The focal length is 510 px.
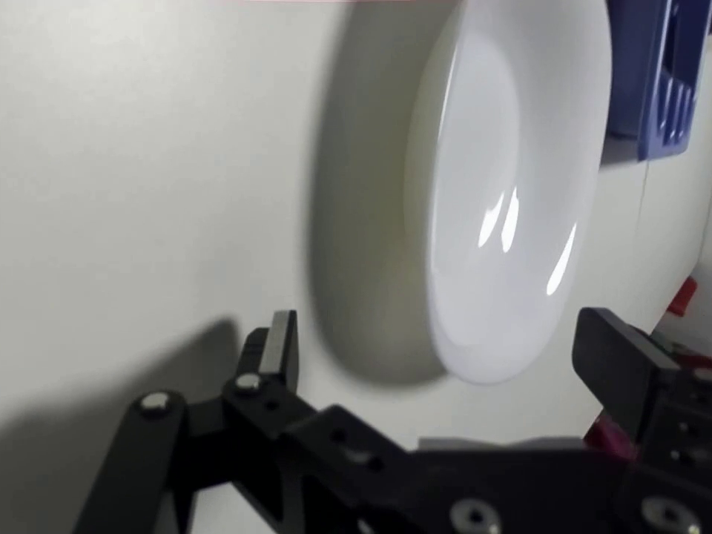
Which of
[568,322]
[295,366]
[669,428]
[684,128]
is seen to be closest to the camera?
[669,428]

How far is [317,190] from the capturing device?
0.567 ft

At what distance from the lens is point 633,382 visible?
5.28 inches

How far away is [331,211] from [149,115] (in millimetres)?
76

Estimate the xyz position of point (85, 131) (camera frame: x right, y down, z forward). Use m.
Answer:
(-0.059, -0.029, 0.108)

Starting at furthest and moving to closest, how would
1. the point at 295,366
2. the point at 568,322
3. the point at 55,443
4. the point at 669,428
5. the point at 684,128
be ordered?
the point at 684,128 > the point at 568,322 > the point at 295,366 > the point at 55,443 > the point at 669,428

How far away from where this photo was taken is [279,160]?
156 millimetres

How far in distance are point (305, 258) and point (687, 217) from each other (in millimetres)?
1327

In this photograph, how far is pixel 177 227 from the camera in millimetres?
130

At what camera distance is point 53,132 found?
103 mm

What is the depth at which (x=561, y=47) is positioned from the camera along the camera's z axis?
0.919 feet

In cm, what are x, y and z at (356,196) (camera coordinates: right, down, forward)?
(0.0, -2.7, 19.2)

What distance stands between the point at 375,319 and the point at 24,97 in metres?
0.152

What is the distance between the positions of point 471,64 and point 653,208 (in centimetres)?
68.9

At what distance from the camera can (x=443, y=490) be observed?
0.076 m

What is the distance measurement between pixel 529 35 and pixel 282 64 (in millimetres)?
176

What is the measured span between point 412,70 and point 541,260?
0.164 meters

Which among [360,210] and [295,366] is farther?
[360,210]

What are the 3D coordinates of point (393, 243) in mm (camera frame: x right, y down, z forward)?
(16, -10, 218)

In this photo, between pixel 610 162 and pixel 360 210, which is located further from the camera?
pixel 610 162

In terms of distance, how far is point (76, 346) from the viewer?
4.52 inches

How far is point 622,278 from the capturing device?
680mm

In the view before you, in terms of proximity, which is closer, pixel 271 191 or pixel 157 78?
pixel 157 78
